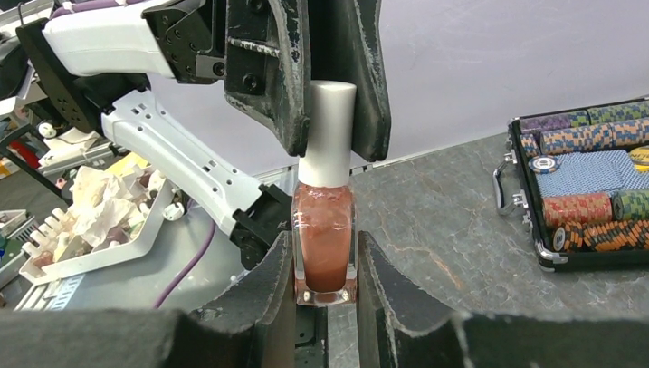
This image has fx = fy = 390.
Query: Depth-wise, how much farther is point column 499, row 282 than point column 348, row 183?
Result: The gap is 324 mm.
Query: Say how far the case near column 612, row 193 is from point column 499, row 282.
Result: About 177 mm apart.
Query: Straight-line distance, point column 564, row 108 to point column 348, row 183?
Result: Around 765 mm.
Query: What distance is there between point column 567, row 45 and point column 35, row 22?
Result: Roughly 752 mm in a straight line.
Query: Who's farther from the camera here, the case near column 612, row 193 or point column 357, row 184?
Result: Point column 357, row 184 is further away.
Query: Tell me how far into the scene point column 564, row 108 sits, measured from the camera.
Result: Around 729 mm.
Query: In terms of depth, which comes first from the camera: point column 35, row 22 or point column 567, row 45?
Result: Point column 35, row 22, it seems.
